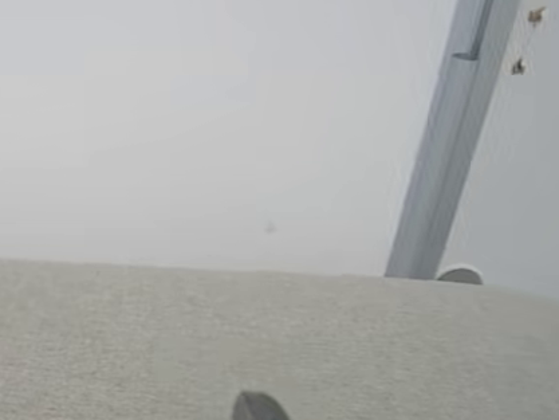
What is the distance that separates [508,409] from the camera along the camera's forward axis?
32.4 centimetres

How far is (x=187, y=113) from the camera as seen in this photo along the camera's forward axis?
534mm

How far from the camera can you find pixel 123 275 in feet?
1.237

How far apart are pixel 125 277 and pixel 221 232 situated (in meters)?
0.213

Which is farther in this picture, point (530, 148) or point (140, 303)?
point (530, 148)

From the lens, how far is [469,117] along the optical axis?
58.2 cm

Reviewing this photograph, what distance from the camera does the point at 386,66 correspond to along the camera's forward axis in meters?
0.549

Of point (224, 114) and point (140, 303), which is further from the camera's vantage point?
point (224, 114)

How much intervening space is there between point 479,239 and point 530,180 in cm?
6.1

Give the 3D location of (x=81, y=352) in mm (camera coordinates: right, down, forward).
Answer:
(-92, 67, 301)

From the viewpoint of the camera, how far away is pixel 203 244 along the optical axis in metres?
0.587

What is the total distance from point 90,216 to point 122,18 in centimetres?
16.5

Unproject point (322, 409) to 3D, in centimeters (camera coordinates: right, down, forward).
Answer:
(1.9, 8.7, 29.6)

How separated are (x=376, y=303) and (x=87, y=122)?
0.884 ft

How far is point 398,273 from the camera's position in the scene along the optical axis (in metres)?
0.633

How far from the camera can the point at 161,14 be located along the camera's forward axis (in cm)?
49.7

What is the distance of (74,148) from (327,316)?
0.268 m

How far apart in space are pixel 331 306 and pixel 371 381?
0.066 meters

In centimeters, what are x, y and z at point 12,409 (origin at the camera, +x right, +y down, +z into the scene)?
(-11.0, 8.4, 25.6)

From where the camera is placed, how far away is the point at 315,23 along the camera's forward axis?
20.59 inches
